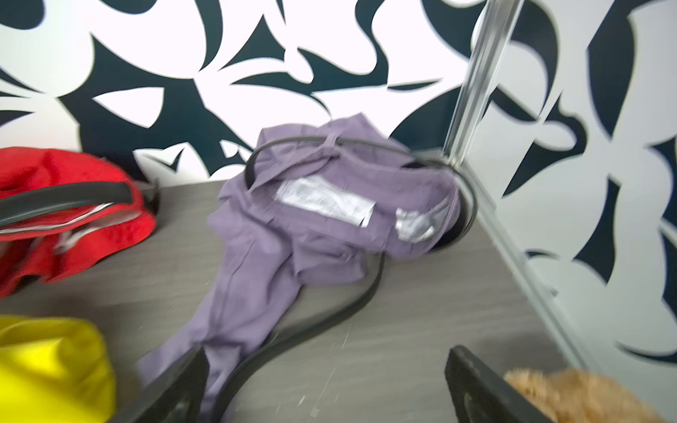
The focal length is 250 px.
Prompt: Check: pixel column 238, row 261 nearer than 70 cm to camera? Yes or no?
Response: Yes.

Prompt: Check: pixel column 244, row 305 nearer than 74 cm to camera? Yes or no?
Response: Yes.

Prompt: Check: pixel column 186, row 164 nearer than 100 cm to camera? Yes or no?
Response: Yes.

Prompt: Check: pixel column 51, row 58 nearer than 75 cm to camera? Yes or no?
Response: Yes.

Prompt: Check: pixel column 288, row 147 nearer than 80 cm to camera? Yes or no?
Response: Yes.

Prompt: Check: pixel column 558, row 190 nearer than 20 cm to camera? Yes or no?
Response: No.

